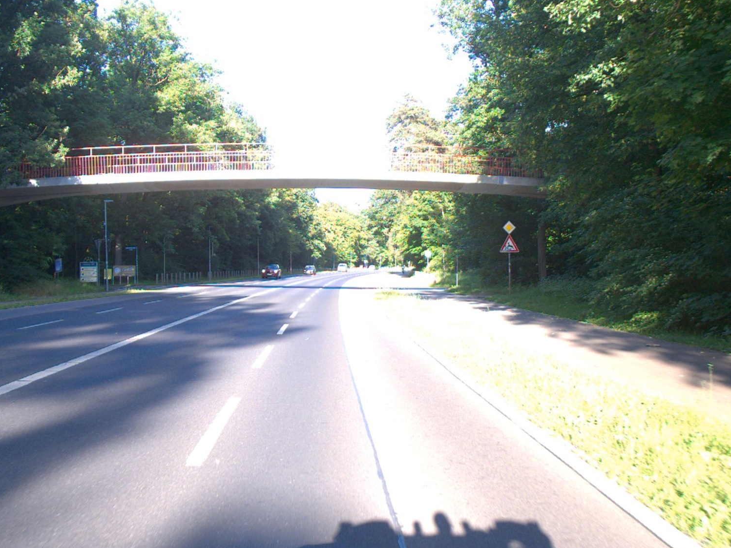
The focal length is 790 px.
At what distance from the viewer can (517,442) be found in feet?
23.7

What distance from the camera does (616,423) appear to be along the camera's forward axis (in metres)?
7.70

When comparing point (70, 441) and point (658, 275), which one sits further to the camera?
point (658, 275)

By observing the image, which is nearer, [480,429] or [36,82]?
[480,429]

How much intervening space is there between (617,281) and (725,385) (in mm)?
9893

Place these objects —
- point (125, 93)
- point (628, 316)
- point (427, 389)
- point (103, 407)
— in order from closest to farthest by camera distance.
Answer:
1. point (103, 407)
2. point (427, 389)
3. point (628, 316)
4. point (125, 93)

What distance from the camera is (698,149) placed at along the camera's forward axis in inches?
552

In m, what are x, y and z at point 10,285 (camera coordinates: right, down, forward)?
(-18.95, 0.59, 41.40)

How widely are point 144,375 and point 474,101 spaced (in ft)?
127

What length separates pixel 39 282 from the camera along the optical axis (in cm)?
4211

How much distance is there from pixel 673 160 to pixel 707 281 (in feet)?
18.8

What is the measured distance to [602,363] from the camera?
12883 mm

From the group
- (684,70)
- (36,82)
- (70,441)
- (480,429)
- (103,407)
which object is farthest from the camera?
(36,82)

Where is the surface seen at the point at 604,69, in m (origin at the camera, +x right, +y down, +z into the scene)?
(4.10, -3.36, 13.68)

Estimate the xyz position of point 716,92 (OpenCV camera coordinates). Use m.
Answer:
(5.36, -2.64, 12.26)

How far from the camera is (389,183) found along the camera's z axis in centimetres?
3996

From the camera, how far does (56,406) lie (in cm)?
844

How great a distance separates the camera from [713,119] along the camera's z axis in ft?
48.6

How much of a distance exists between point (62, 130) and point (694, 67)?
1233 inches

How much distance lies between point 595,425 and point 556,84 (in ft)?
54.3

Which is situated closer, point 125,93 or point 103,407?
point 103,407

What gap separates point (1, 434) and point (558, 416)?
17.9 ft

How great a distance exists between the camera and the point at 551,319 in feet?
75.5
